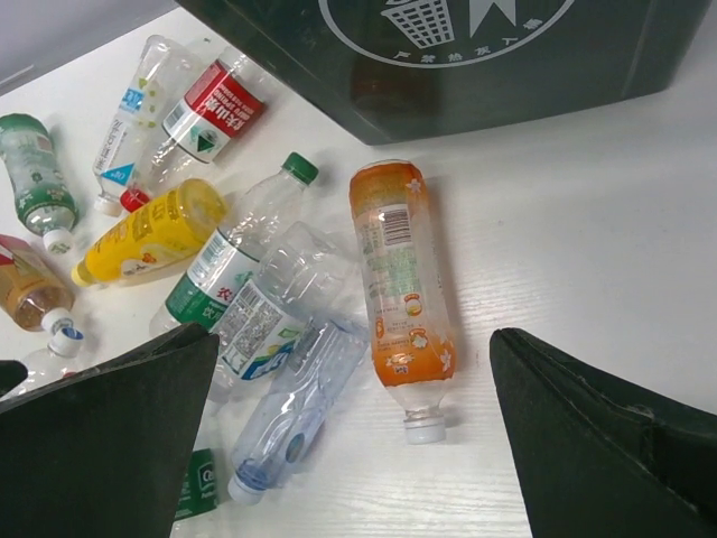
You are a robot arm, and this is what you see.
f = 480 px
Find the depth of the spot at pixel (x=225, y=379). (in m) No need to be exact. -> 0.43
From this vantage point, how far off is the spot at pixel (x=320, y=131) (m)? No need to be exact. -> 0.50
what's the gap in depth from the spot at pixel (x=277, y=59) to the spot at pixel (x=397, y=314)
(in m) No need to be exact. -> 0.06
